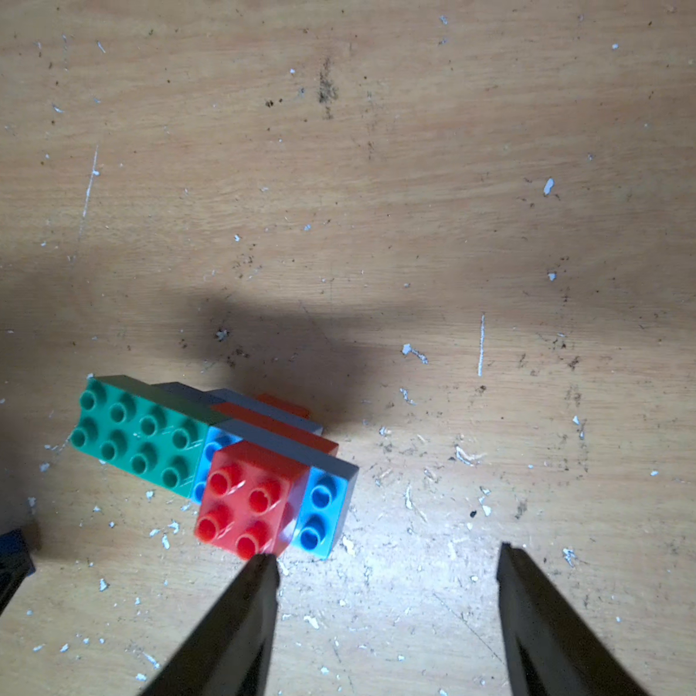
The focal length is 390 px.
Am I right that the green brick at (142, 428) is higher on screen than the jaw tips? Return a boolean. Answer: True.
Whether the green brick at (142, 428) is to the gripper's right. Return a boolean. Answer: False
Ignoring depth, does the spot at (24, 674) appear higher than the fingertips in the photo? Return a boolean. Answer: False.
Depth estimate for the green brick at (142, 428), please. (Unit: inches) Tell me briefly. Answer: Roughly 6 inches.
